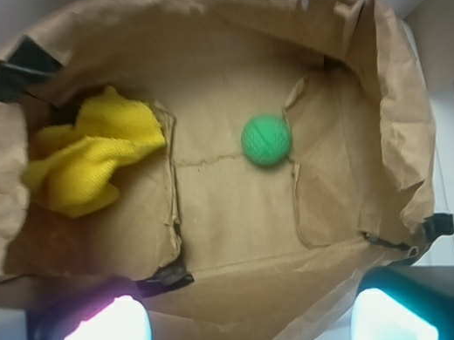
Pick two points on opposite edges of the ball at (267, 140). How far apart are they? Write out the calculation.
Real size ≈ 4.4 cm
Edges: (241, 140), (292, 140)
Size in pixels = 292 − 241 = 51 px
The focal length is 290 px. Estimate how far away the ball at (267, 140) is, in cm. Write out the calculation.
Depth = focal length × real size ÷ size in pixels = 290 × 4.4 ÷ 51 = 25.0 cm
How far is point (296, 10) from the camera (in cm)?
19.0
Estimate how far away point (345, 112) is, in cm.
26.3
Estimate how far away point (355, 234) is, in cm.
25.7
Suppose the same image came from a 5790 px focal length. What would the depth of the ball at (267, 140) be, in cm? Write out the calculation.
Depth = focal length × real size ÷ size in pixels = 5790 × 4.4 ÷ 51 = 499.5 cm
